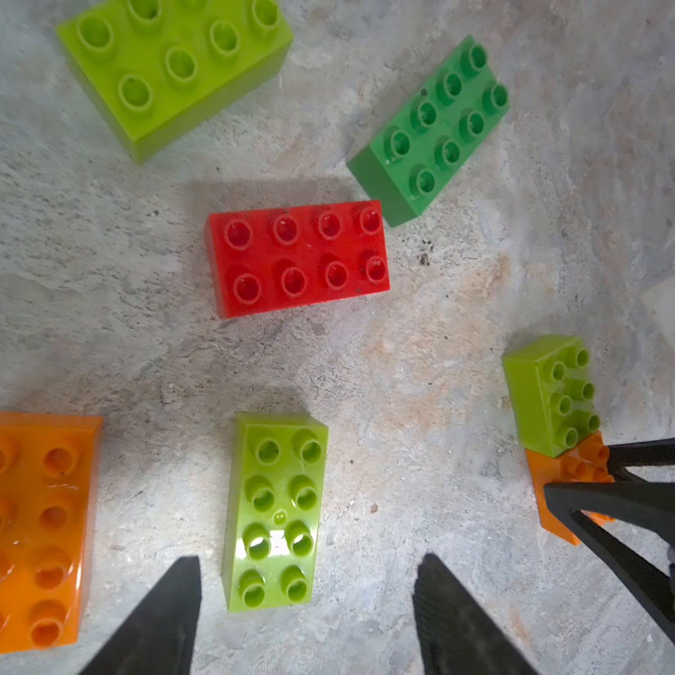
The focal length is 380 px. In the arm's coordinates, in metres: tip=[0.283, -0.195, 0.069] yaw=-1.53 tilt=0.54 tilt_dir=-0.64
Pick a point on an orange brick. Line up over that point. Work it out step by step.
Orange brick: pixel (28, 455)
Spot straight below the gripper: (271, 506)
Offset right in the picture ≈ -0.068 m
Offset up in the picture ≈ 0.024 m
Picture right, in the arm's axes = (cos(yaw), sin(yaw)) = (cos(-1.53), sin(-1.53)) = (0.041, -0.999)
Picture up, in the arm's axes = (-sin(yaw), cos(yaw)) = (0.999, 0.041)
Move = offset right * picture right + offset up * picture up = -0.068 * (0.041, -0.999) + 0.024 * (0.999, 0.041) = (0.021, 0.069) m
Target = tip + move = (0.283, -0.195) + (0.021, 0.069) = (0.304, -0.126) m
Distance to move = sqrt(0.021^2 + 0.069^2) = 0.072 m
Lined up already (within 0.02 m)? 0.072 >= 0.02, so no
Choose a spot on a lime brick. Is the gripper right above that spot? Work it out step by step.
Lime brick: pixel (163, 59)
Spot straight below the gripper: (271, 506)
Offset right in the picture ≈ -0.032 m
Offset up in the picture ≈ 0.129 m
Picture right, in the arm's axes = (cos(yaw), sin(yaw)) = (cos(-1.53), sin(-1.53)) = (0.041, -0.999)
Picture up, in the arm's axes = (-sin(yaw), cos(yaw)) = (0.999, 0.041)
Move = offset right * picture right + offset up * picture up = -0.032 * (0.041, -0.999) + 0.129 * (0.999, 0.041) = (0.128, 0.037) m
Target = tip + move = (0.283, -0.195) + (0.128, 0.037) = (0.411, -0.158) m
Distance to move = sqrt(0.128^2 + 0.037^2) = 0.133 m
Lined up (within 0.02 m)? 0.133 >= 0.02, so no
